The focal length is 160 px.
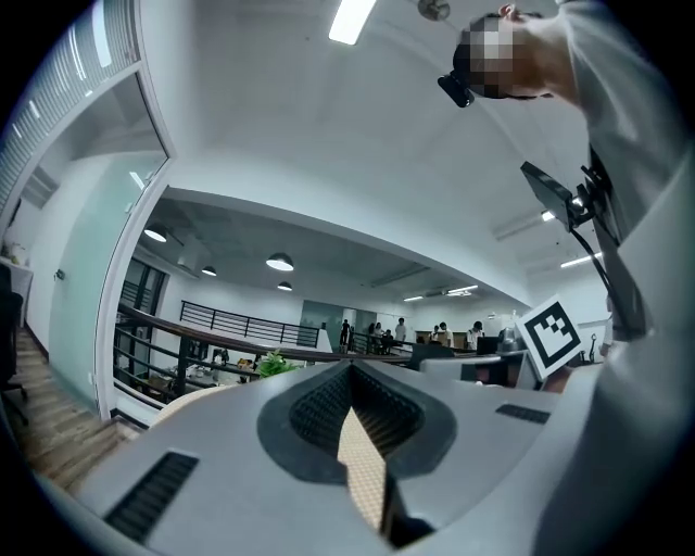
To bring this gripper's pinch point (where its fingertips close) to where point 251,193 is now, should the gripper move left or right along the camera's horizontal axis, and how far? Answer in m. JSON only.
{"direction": "left", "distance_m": 0.900}

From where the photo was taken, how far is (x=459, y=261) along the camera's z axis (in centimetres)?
213.6

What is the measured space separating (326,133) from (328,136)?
0.08m

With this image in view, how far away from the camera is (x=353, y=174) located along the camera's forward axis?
5.887 feet

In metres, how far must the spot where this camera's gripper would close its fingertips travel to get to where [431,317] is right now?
7.04

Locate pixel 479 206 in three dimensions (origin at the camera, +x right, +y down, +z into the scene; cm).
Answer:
(260.9, -144.8, 259.4)

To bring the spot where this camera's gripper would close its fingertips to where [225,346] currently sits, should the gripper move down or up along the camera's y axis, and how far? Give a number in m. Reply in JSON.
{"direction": "down", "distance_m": 0.458}

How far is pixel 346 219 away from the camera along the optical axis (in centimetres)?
157.1

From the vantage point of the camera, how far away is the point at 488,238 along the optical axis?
2818 millimetres

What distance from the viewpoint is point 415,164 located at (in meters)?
2.24

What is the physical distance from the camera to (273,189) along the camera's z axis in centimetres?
136.9

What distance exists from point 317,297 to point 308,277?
799 mm

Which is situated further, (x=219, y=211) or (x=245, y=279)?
(x=245, y=279)

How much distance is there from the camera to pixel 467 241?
2390mm

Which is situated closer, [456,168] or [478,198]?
[456,168]

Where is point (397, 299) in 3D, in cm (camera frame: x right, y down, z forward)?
(200.7, 81.0, 645.4)

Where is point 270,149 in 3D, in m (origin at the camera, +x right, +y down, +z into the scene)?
(-0.890, -1.496, 1.483)

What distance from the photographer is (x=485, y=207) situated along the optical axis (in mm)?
2567

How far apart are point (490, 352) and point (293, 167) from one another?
2722 mm

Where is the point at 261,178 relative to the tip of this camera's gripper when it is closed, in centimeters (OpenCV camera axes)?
(-86.8, -104.8, 124.3)

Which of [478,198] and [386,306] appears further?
[386,306]

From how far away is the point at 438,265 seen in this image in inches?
79.69

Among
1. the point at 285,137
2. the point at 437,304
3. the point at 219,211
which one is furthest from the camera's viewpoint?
the point at 437,304

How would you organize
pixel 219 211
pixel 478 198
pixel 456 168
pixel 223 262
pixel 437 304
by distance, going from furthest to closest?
1. pixel 437 304
2. pixel 223 262
3. pixel 219 211
4. pixel 478 198
5. pixel 456 168

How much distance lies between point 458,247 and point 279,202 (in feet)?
8.19

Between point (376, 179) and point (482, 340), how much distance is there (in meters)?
2.21

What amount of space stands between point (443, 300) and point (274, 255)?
622.6 cm
